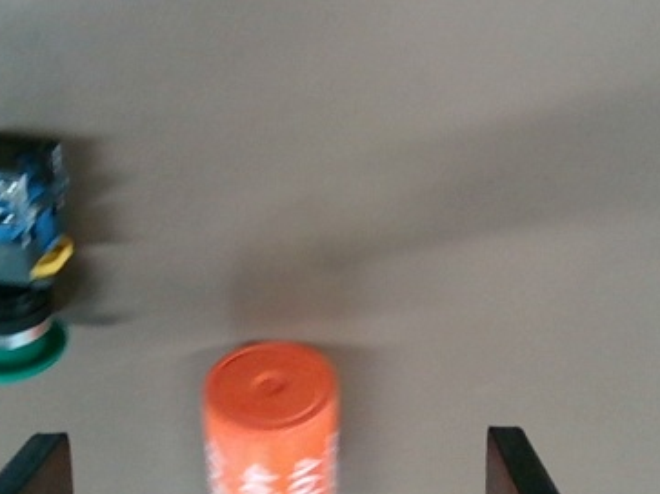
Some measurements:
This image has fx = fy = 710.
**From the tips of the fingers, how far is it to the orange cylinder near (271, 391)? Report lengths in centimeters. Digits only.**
7.8

